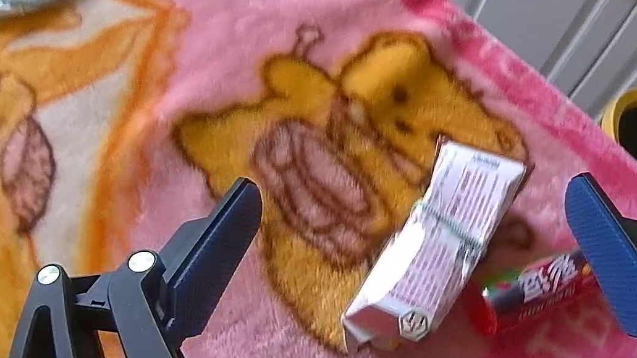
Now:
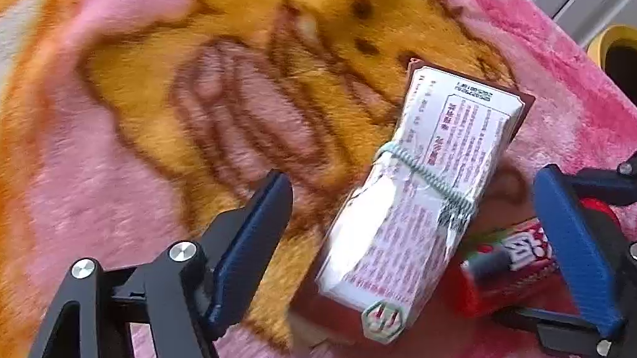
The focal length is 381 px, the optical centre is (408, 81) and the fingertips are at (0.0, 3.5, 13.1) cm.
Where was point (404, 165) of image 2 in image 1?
[432, 215]
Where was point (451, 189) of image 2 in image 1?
[466, 233]
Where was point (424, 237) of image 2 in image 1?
[445, 266]
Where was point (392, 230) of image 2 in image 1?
[421, 261]
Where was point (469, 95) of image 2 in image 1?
[482, 163]
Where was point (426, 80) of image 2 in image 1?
[450, 153]
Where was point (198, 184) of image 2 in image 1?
[275, 229]
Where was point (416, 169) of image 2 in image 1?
[441, 218]
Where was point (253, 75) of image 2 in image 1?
[315, 148]
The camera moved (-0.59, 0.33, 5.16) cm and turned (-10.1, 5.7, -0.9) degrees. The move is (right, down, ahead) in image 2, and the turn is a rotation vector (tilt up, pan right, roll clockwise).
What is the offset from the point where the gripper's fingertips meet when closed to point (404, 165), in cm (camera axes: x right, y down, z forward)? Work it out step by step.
Match in image 1: (432, 215)
Lens distortion: too large to triangulate
Depth by eye ≈ 13.2 cm
Right of the camera = (x − centre x) × depth / focal length = (404 − 408) × 13.2 / 381 = -0.1 cm
Down from the camera = (y − centre y) × depth / focal length = (165 − 81) × 13.2 / 381 = 2.9 cm
Offset = (right, down, depth) − fingertips = (-0.1, 2.9, 13.2) − (0.0, 3.5, 13.1) = (-0.1, -0.6, 0.1) cm
Is that point where the fingertips would close? yes
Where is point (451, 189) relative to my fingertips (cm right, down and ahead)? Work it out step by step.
Match in image 1: (466, 233)
Lens distortion: too large to triangulate
Depth by eye ≈ 13.2 cm
Right of the camera ≈ 1.5 cm
Down from the camera ≈ 3.9 cm
Offset = (right, down, depth) − fingertips = (1.5, 3.9, 13.2) − (0.0, 3.5, 13.1) = (1.5, 0.4, 0.1) cm
Is that point where the fingertips would close? yes
